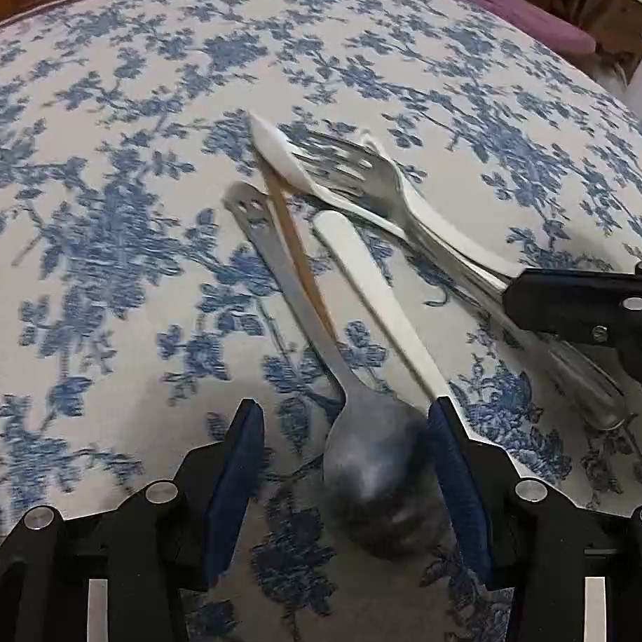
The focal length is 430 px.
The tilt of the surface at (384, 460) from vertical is 80°.
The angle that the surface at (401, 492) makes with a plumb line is 58°.
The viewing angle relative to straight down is 32°.
